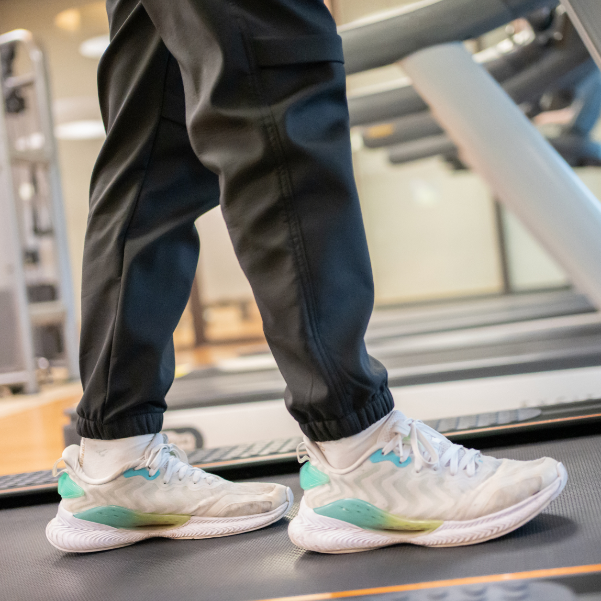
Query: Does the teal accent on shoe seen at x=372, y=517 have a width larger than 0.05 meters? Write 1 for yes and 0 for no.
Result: 0
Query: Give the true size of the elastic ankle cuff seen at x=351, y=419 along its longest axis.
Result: 0.094 meters
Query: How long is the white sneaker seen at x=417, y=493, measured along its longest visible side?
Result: 0.275 meters
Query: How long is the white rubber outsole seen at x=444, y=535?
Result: 0.283 meters
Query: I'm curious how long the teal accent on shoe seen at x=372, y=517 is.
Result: 0.130 meters
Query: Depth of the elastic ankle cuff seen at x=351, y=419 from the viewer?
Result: 0.984 meters
